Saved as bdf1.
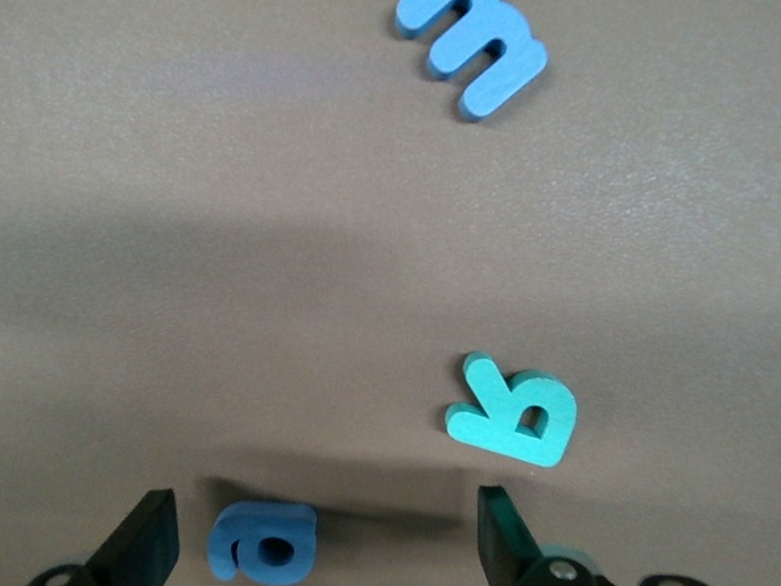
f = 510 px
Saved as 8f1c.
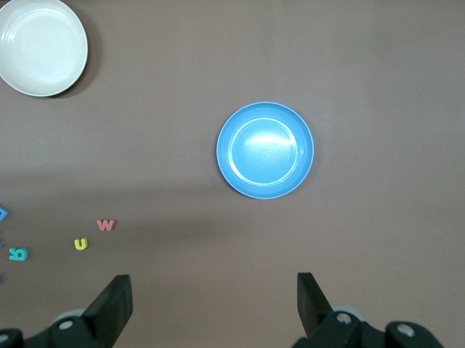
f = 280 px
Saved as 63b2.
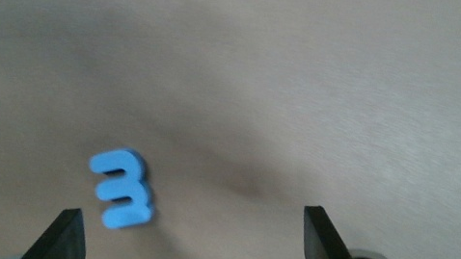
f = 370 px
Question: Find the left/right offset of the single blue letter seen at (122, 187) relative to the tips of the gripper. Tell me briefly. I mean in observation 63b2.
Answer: Around 36 mm to the left.

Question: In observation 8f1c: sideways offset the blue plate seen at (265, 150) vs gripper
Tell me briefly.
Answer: Just about 80 mm to the right.

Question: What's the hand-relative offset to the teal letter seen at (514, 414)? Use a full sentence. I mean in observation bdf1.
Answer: The teal letter seen at (514, 414) is 53 mm to the right, 32 mm up and 17 mm back.

